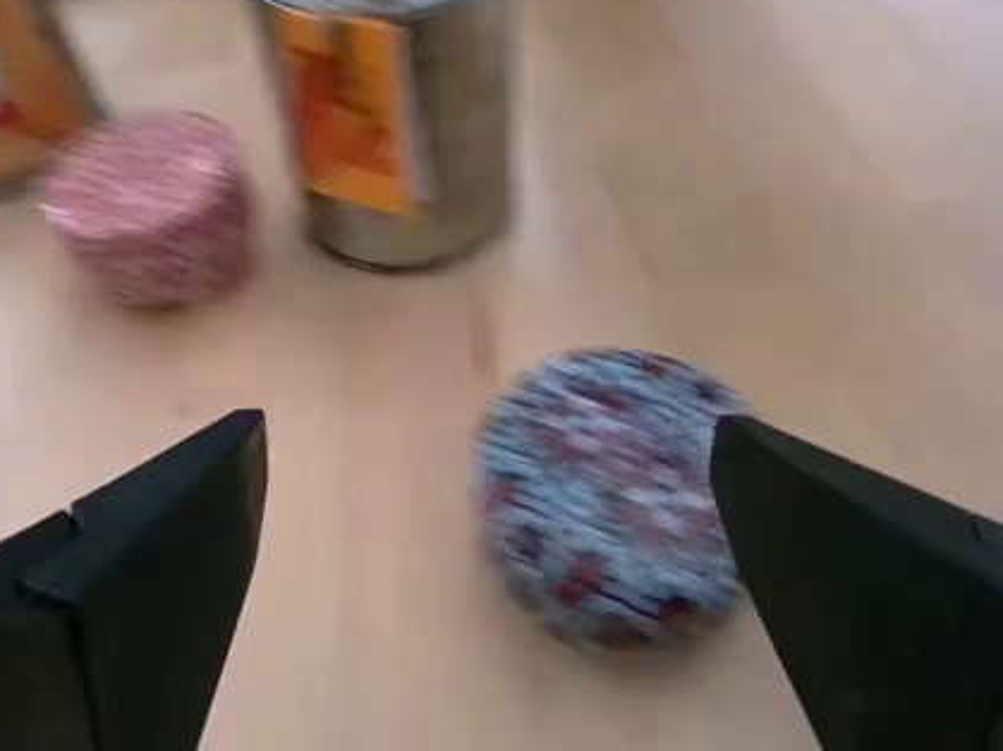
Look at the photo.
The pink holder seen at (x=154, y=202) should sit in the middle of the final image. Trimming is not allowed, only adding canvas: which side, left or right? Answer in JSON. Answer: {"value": "left"}
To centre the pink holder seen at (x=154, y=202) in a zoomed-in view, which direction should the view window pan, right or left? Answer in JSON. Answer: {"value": "left"}
